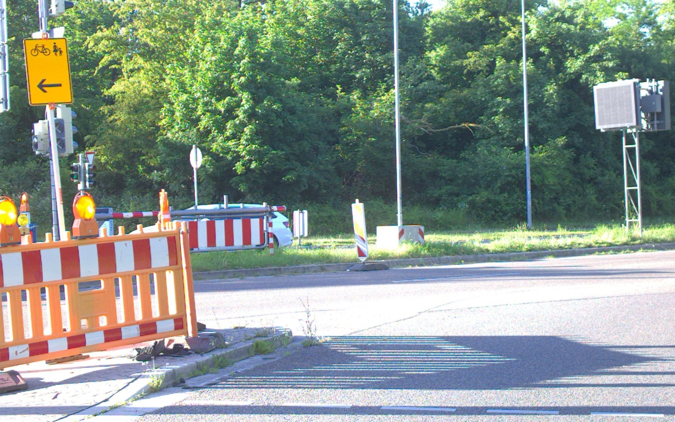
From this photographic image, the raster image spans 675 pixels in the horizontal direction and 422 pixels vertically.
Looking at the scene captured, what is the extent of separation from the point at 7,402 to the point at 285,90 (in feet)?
150

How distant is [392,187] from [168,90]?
10.4 meters

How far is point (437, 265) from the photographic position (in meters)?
28.2

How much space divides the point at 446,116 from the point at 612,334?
49.0m

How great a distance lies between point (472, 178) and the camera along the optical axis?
6087 cm

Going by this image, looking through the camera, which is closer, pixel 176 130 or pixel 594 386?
pixel 594 386

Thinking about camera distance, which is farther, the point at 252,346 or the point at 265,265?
the point at 265,265

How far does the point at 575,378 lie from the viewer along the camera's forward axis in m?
11.5

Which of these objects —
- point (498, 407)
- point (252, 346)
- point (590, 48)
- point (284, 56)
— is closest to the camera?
point (498, 407)

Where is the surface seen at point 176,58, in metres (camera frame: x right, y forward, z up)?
(-7.08, 62.63, 6.66)

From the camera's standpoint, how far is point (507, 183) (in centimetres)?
5985

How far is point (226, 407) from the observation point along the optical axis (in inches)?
390

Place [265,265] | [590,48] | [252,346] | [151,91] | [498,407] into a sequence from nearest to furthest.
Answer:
[498,407], [252,346], [265,265], [151,91], [590,48]

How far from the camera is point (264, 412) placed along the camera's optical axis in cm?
972

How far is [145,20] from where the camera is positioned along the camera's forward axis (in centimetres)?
7249

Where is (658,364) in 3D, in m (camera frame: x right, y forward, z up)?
(2.78, 12.36, -1.32)

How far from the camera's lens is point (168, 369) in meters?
11.1

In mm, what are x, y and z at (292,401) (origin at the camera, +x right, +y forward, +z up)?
(-322, 10243, -1358)

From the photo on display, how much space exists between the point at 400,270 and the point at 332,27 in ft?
133

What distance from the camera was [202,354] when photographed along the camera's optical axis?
12.0m

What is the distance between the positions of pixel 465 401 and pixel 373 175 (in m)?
52.2

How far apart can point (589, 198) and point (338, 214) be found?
12448 millimetres

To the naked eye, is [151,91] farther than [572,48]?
No
